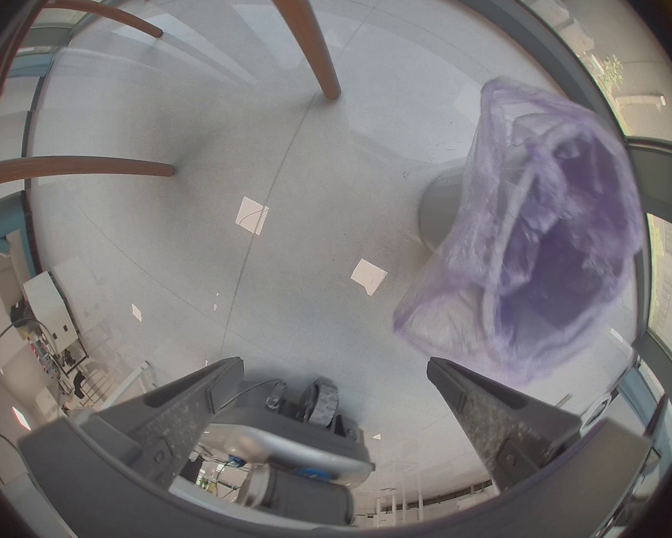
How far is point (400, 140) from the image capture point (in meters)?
0.273

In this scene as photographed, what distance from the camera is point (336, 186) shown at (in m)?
0.316

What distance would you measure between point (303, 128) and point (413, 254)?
291 mm

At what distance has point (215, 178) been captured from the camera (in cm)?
33.0

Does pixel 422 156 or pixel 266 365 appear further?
pixel 266 365

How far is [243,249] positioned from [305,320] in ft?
0.687

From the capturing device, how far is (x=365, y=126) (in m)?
0.271

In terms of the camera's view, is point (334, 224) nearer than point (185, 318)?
Yes

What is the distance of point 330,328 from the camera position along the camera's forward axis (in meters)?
0.441

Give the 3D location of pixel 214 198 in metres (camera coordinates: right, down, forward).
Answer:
(-0.247, -0.145, 0.348)

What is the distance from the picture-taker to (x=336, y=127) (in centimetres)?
27.6

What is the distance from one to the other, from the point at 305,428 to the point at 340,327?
25.1cm

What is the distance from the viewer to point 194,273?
1.416 feet

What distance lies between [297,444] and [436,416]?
52.8 centimetres

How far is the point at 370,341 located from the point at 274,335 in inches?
9.48

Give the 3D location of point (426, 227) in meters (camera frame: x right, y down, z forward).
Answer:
(0.159, -0.072, 0.324)

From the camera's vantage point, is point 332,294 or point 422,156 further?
point 332,294

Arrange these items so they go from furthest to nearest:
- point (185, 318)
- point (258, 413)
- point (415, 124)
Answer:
point (185, 318) → point (258, 413) → point (415, 124)

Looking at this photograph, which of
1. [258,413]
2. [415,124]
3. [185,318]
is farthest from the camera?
[185,318]

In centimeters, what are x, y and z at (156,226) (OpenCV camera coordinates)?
(-46.8, -11.2, 39.1)

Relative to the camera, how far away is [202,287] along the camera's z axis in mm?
445

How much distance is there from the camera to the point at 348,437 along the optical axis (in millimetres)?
428

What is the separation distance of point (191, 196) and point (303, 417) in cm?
58.3
